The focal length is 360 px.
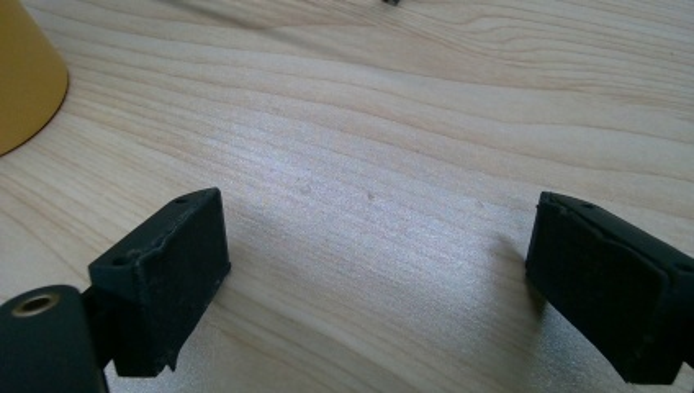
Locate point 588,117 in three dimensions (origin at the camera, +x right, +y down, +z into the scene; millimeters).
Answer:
(85, -28, 125)

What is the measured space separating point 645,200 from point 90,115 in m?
0.186

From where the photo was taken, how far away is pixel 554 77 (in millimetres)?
132

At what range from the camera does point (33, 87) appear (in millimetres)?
114

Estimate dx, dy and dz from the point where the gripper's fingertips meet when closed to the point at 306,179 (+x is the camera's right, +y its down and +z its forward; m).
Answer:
(-0.021, -0.012, 0.001)

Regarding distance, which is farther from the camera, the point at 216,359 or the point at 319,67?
the point at 319,67

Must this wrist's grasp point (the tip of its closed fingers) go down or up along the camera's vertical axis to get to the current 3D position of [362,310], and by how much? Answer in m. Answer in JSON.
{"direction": "down", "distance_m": 0.024}

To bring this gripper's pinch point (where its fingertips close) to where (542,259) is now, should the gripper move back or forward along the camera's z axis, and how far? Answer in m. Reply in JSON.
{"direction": "back", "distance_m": 0.029}

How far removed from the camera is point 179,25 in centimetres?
14.4

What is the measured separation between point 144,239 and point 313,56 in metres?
0.098

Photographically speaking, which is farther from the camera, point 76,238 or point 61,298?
point 76,238

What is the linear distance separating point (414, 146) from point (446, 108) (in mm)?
20

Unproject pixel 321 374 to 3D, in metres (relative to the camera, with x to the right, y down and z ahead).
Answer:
(-0.006, 0.044, 0.088)

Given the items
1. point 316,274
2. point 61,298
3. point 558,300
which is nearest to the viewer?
point 61,298

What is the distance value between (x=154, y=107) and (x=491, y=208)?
0.390ft

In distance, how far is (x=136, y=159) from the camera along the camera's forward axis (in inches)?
4.56

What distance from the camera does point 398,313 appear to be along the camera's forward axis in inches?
3.73

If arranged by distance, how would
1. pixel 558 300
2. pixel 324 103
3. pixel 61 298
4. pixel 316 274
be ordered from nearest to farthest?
pixel 61 298 → pixel 558 300 → pixel 316 274 → pixel 324 103

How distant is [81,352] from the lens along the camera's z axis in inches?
1.86

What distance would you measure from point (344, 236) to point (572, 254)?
0.186ft

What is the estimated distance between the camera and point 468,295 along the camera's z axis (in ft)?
0.318

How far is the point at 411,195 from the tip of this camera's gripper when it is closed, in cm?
1.3

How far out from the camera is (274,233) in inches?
4.13

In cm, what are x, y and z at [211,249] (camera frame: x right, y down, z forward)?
(-3.1, 1.2, 8.2)

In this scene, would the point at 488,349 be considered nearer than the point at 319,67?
Yes

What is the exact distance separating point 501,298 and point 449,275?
0.015m

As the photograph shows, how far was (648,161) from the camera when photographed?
0.116m
